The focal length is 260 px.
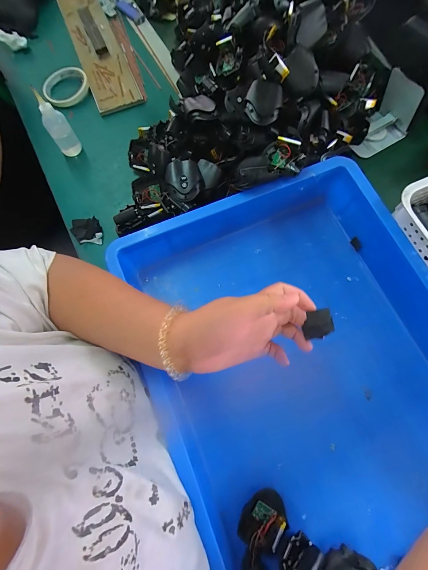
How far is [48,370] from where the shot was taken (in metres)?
0.227

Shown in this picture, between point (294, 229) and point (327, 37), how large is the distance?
0.300m

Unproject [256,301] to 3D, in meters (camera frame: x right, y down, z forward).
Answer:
(0.035, 0.014, 0.217)

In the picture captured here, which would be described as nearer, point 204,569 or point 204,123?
point 204,569

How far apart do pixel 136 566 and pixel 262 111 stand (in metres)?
0.506

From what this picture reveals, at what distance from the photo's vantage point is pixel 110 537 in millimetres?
188

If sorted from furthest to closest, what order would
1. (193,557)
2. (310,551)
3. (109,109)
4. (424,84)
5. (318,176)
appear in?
(109,109)
(424,84)
(318,176)
(310,551)
(193,557)

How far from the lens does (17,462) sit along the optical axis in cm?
17.4

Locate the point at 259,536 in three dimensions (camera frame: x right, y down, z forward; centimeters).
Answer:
(5.3, 28.9, 30.4)

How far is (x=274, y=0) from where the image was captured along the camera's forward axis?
1.413ft

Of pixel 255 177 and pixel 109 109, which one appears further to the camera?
pixel 109 109

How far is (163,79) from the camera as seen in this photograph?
56.2cm

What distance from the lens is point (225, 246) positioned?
455 millimetres

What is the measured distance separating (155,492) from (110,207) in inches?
16.18

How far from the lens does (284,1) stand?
0.417 metres

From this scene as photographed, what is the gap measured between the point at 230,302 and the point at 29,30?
0.801 metres

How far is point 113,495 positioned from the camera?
208 mm

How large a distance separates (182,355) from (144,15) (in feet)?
2.615

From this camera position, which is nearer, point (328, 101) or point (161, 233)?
point (161, 233)

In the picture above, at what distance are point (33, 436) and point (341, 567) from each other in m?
0.355

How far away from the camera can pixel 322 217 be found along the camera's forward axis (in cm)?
43.2

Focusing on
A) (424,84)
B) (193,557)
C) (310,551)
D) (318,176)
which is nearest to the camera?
(193,557)

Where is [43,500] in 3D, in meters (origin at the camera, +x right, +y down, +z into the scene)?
(-0.110, 0.140, 0.171)
